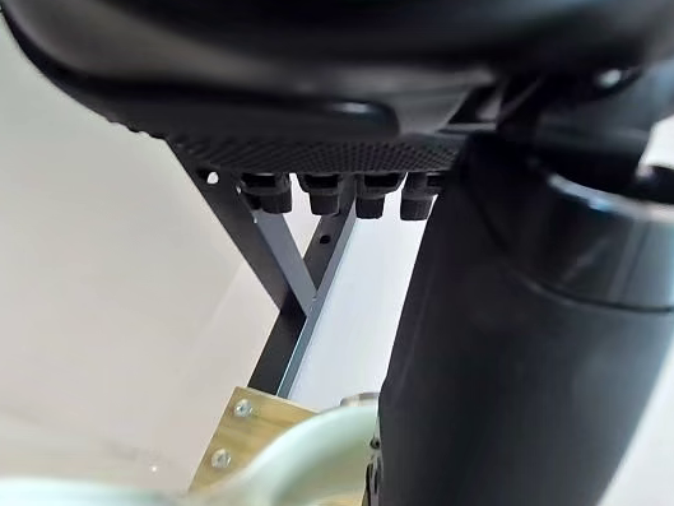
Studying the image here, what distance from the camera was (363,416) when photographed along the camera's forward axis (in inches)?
4.51

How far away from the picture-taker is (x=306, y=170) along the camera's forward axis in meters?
0.076

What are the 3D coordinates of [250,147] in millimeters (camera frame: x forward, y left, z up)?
(64, 14, 18)

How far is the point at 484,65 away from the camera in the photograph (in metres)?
0.044

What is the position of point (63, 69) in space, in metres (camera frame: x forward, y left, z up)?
(0.042, 0.029, 0.020)

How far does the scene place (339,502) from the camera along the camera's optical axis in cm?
10.8

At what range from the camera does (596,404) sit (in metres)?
0.040

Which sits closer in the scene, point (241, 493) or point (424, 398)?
point (424, 398)

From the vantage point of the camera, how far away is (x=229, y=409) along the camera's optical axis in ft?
0.542

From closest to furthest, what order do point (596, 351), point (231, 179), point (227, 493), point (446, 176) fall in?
1. point (596, 351)
2. point (446, 176)
3. point (227, 493)
4. point (231, 179)

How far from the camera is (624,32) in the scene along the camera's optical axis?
40 millimetres

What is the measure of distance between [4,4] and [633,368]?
2.98 inches

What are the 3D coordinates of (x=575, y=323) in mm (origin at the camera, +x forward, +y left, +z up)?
(41, -27, -8)

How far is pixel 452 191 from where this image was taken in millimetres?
55

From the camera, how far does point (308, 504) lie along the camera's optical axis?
0.350ft

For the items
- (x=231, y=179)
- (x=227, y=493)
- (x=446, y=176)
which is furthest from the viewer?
(x=231, y=179)

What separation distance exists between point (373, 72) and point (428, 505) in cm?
5.7

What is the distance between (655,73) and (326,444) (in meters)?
0.106

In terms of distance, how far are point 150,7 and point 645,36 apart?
0.168 ft
